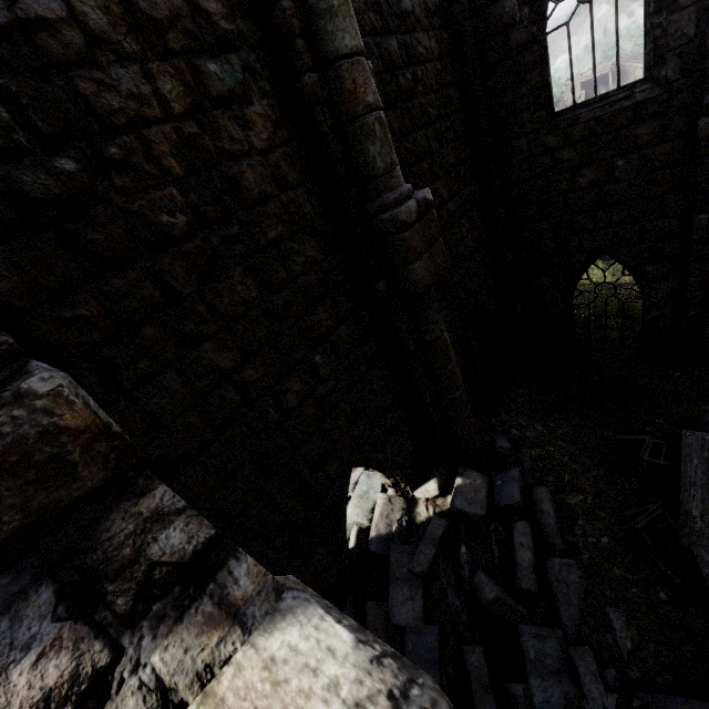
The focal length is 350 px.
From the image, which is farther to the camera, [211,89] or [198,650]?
[211,89]

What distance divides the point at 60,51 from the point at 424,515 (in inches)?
289

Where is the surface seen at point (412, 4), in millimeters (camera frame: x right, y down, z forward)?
(1003, -6027, 6113)

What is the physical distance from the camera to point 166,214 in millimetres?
3340

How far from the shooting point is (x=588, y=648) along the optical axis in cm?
442

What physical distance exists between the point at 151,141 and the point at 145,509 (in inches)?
130

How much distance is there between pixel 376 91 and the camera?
181 inches

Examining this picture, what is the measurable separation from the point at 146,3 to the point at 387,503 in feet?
24.0

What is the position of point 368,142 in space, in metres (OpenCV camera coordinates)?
(0.18, -2.76, 4.62)

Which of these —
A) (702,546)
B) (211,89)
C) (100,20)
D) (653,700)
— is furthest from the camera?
(702,546)

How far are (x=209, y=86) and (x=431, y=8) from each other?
5.52 m

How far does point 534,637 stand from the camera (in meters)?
4.67

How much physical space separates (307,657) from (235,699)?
217 mm

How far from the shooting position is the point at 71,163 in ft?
9.18

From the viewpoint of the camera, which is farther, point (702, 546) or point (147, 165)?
point (702, 546)

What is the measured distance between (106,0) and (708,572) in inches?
335

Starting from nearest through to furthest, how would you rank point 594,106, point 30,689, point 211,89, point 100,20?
point 30,689
point 100,20
point 211,89
point 594,106

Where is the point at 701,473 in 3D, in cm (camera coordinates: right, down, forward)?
(520, 178, 531)

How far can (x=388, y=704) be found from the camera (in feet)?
2.84

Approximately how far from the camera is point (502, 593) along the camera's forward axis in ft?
16.0

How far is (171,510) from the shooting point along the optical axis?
1.33 m

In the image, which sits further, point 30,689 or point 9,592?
point 9,592

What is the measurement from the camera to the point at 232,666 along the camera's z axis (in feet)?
3.44
